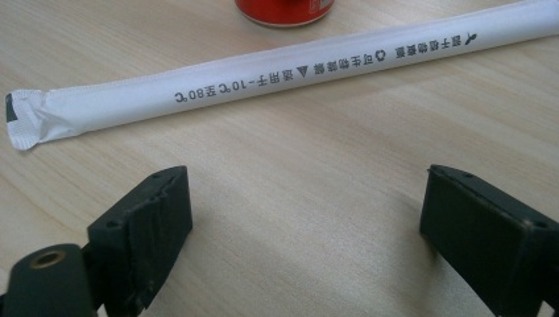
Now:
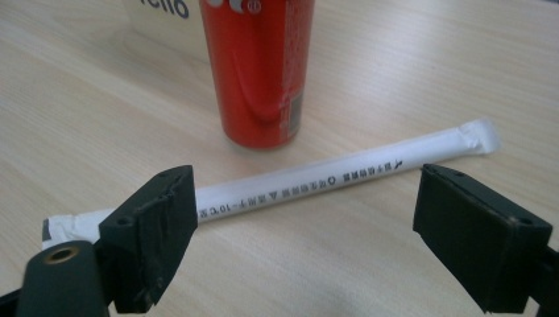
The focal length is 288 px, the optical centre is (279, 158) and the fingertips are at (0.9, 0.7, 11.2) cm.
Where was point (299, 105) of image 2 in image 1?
out of view
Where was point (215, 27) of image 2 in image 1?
out of view
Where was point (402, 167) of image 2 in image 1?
[476, 43]
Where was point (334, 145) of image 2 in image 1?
[377, 24]
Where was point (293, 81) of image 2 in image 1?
out of view
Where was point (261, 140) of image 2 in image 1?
[284, 16]
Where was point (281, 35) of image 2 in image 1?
out of view
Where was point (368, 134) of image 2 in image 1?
[424, 11]
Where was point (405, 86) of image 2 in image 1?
out of view
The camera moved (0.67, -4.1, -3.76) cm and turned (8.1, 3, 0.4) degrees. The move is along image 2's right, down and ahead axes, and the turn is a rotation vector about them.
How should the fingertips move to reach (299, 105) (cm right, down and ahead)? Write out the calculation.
Match in image 1: out of view, so can't triangulate
Depth ≈ 18.1 cm
Right of the camera = (x − centre x) × depth ÷ focal length = (299 − 279) × 18.1 ÷ 288 = 1.3 cm
Down from the camera = (y − centre y) × depth ÷ focal length = (105 − 158) × 18.1 ÷ 288 = -3.3 cm
From the fingertips = (right, down, depth) − fingertips = (1.3, -3.3, 18.1) − (0.9, 0.7, 11.2) = (0.4, -4.0, 6.9) cm
Between the fingers? no
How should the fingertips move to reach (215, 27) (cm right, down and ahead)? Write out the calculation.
Match in image 1: out of view, so can't triangulate
Depth ≈ 13.2 cm
Right of the camera = (x − centre x) × depth ÷ focal length = (215 − 279) × 13.2 ÷ 288 = -2.9 cm
Down from the camera = (y − centre y) × depth ÷ focal length = (27 − 158) × 13.2 ÷ 288 = -6.0 cm
From the fingertips = (right, down, depth) − fingertips = (-2.9, -6.0, 13.2) − (0.9, 0.7, 11.2) = (-3.8, -6.7, 2.0) cm
Between the fingers? no
